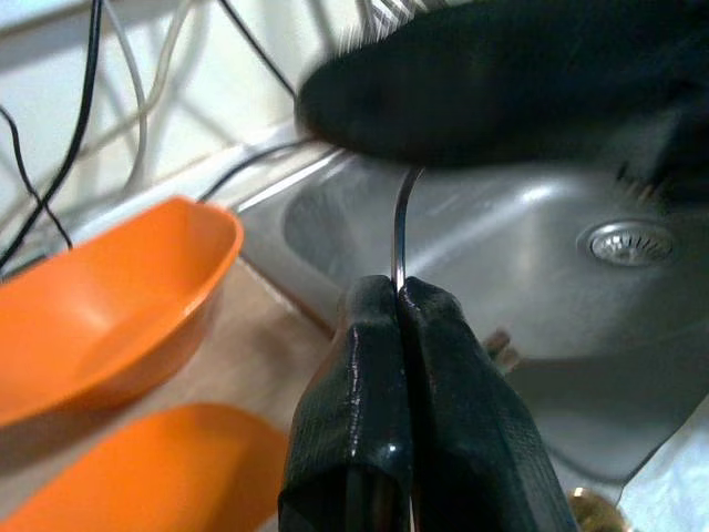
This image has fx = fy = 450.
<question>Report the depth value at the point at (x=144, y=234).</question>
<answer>approximately 34.1 centimetres</answer>
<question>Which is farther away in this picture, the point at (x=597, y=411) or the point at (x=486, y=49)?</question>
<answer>the point at (x=597, y=411)</answer>
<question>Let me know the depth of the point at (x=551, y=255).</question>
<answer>approximately 55.5 centimetres</answer>
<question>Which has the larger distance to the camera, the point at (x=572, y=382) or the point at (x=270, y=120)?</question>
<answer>the point at (x=270, y=120)</answer>
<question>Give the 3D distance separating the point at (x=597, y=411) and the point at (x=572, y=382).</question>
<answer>approximately 1.6 centimetres</answer>
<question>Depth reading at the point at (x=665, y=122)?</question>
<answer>approximately 7.4 centimetres</answer>
